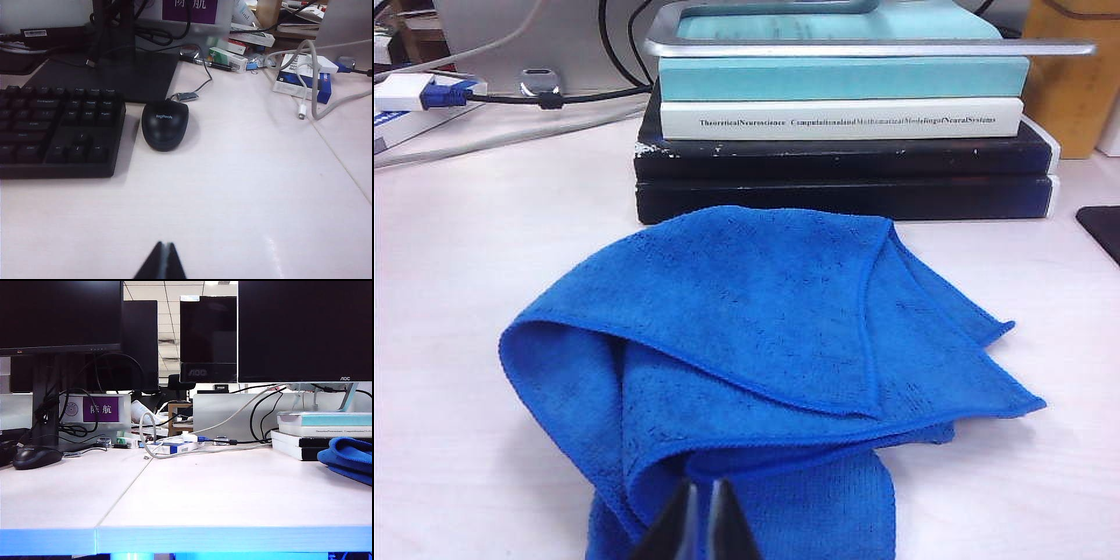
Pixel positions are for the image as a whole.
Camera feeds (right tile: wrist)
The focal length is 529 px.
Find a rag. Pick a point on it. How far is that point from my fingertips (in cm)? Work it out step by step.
Where the fingertips would meet: pixel (703, 485), depth ~ 9.6 cm
Rag: pixel (760, 362), depth ~ 22.8 cm
Forward = object depth - fingertip depth = 22.8 - 9.6 = 13.2 cm
Right of the fingertips ~ 1.2 cm
Down from the fingertips ~ -0.1 cm
Distance = sqrt(forward**2 + right**2 + down**2) = sqrt(13.2**2 + 1.2**2 + (-0.1)**2) = 13.3 cm
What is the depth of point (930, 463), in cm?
22.7
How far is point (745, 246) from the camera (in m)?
0.295
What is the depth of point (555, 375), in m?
0.208
